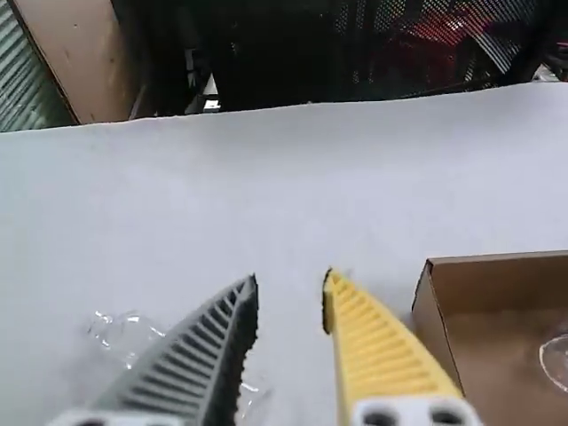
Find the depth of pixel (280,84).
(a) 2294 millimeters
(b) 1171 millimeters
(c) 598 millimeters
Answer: c
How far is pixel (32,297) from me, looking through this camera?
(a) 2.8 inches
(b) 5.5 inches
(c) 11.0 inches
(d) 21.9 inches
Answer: c
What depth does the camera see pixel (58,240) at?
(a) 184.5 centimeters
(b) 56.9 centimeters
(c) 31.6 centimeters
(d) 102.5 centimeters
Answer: c
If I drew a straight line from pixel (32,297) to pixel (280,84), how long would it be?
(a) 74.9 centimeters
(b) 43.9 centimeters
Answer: b
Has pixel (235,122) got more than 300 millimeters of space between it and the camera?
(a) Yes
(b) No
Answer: a
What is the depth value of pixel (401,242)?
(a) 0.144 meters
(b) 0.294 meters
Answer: b
